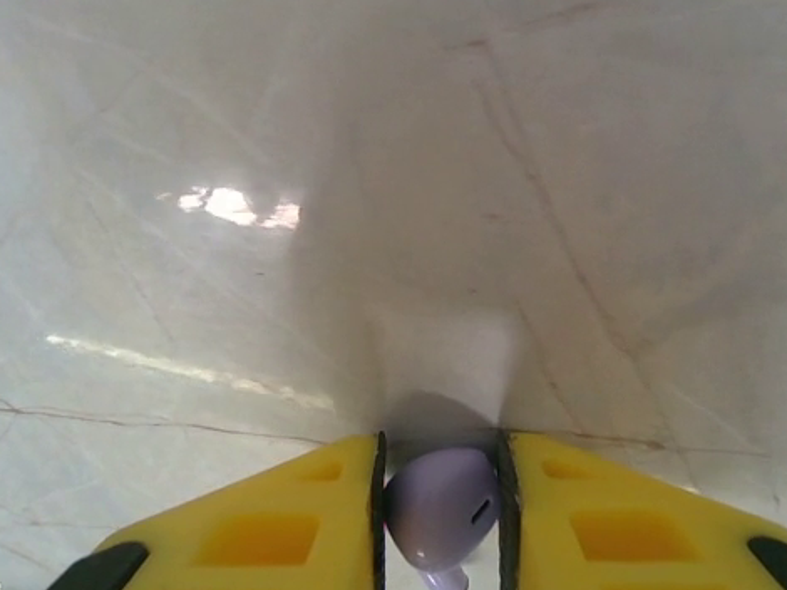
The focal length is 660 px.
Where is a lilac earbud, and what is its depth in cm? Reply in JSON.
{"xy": [437, 508], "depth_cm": 8.5}
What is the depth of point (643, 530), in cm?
7.0
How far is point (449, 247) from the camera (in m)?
0.08
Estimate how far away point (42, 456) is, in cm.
10.7
